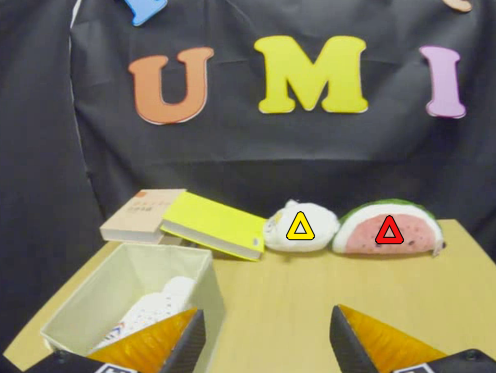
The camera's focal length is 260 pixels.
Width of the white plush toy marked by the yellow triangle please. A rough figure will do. 167 mm.
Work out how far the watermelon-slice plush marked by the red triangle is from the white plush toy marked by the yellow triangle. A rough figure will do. 202 mm.
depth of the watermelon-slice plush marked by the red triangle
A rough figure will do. 550 mm.
